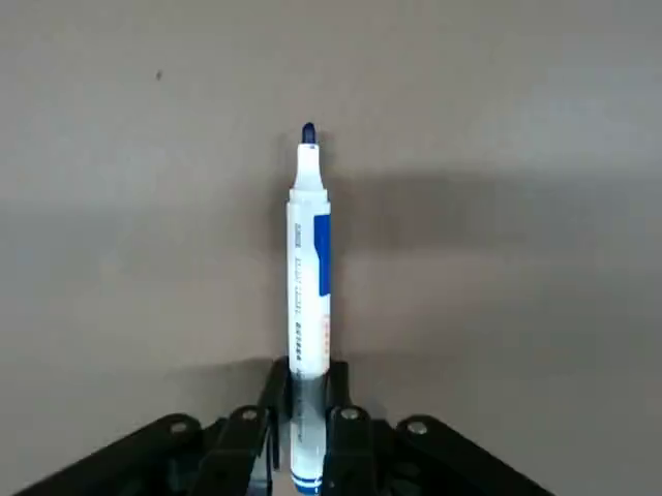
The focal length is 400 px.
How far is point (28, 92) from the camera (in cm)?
14.3
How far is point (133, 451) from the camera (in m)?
0.09
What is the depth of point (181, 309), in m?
0.16
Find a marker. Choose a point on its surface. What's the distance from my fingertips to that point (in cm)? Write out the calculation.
Where the fingertips would meet: at (311, 383), depth ~ 15.6 cm
Marker: at (308, 207), depth ~ 12.9 cm
Ahead = object depth - fingertip depth = 12.9 - 15.6 = -2.7 cm
Right of the fingertips ~ 0.1 cm
Down from the fingertips ~ -6.6 cm
Straight-line distance = sqrt(ahead**2 + right**2 + down**2) = sqrt((-2.7)**2 + 0.1**2 + (-6.6)**2) = 7.1 cm
